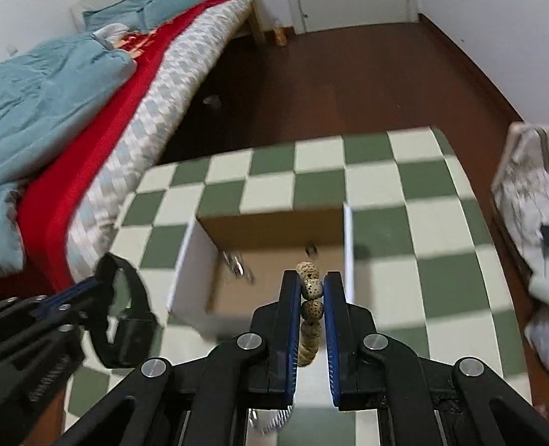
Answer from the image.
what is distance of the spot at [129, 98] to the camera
0.74 meters
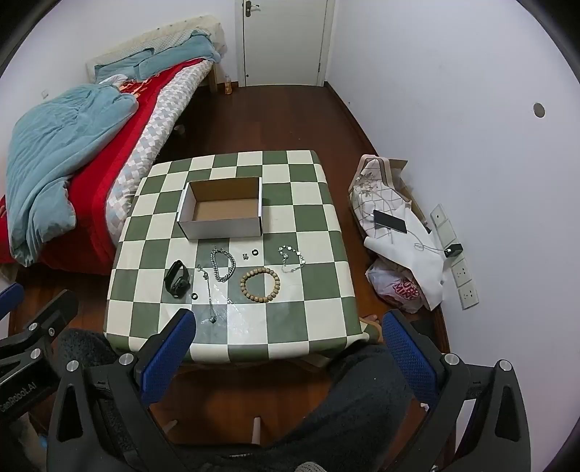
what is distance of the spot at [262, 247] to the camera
0.48 meters
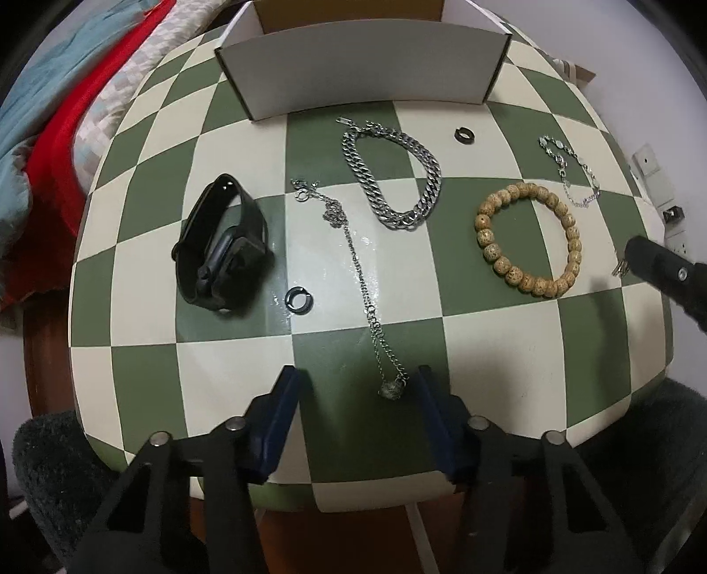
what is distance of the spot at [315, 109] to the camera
0.15 meters
